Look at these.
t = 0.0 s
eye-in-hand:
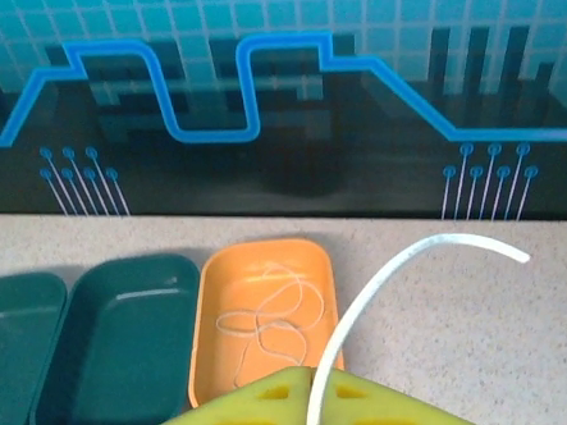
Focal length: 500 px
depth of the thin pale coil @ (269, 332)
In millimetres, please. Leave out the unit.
635
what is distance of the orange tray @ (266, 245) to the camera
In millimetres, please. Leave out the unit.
666
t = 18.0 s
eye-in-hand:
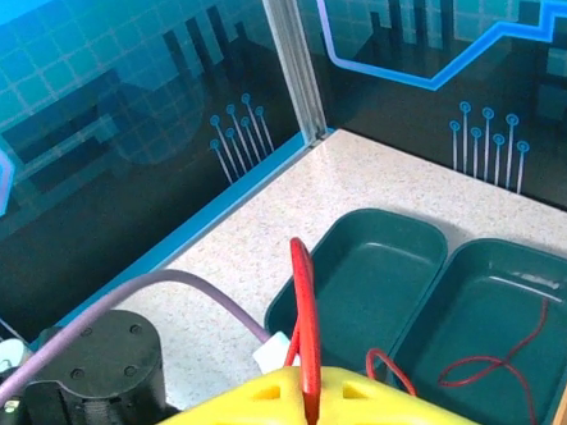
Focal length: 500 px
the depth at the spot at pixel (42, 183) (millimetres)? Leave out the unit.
713
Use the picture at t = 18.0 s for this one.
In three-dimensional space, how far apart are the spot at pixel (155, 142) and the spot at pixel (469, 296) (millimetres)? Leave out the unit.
525
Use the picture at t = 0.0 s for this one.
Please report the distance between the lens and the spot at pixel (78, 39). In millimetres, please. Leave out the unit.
625
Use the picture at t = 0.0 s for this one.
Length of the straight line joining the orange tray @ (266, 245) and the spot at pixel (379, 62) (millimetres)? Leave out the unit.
271
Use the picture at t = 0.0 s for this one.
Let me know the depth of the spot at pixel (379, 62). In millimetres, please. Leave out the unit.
593
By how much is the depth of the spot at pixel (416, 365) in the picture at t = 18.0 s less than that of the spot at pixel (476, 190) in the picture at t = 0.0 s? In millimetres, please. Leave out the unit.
127
